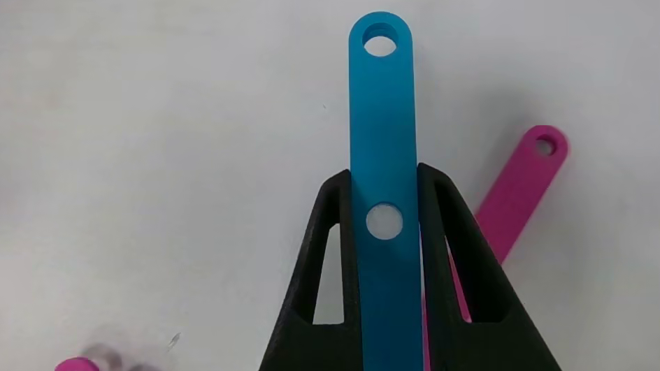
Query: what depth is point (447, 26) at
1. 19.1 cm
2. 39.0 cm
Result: 1
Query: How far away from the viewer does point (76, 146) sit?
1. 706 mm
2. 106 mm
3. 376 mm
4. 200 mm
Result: 4
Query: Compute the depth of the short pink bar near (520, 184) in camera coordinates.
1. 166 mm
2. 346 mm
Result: 1
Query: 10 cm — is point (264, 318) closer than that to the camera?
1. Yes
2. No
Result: 2
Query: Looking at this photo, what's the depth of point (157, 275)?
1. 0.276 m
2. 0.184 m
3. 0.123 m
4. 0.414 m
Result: 2
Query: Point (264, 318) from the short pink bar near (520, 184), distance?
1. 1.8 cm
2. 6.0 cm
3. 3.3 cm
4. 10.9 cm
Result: 4
